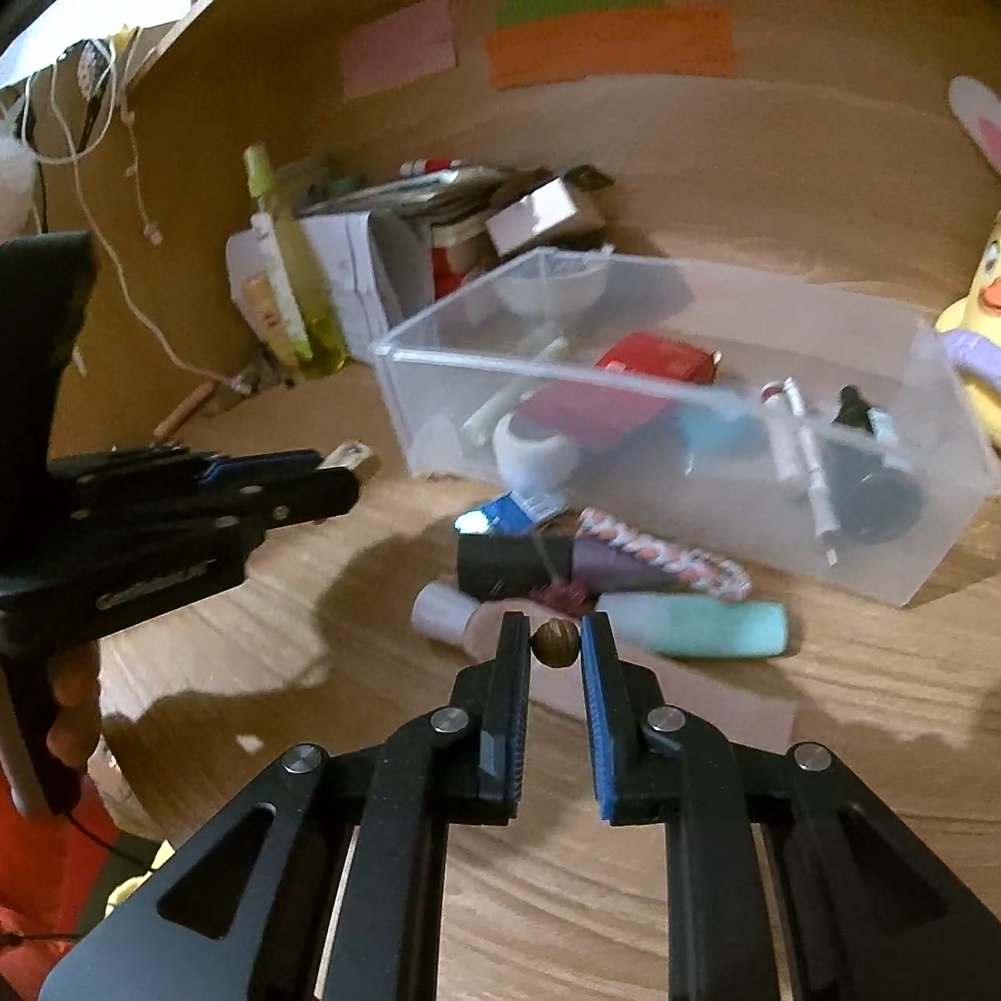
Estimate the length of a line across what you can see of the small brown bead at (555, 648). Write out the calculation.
True span ≈ 1.4 cm
Opposite edges: (555, 617), (555, 668)
Span in the image = 668 − 617 = 51 px
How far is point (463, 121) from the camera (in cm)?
32.3
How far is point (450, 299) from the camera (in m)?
0.228
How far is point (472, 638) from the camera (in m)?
0.164
